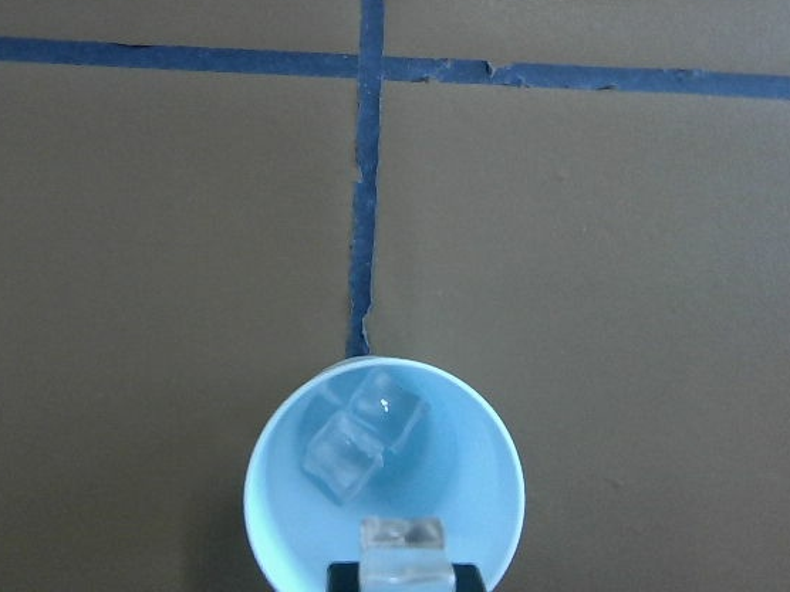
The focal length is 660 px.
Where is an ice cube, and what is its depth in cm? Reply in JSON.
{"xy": [402, 541], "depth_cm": 14.9}
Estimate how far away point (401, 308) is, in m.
0.26
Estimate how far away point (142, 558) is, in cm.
25.8
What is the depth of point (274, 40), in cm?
26.6
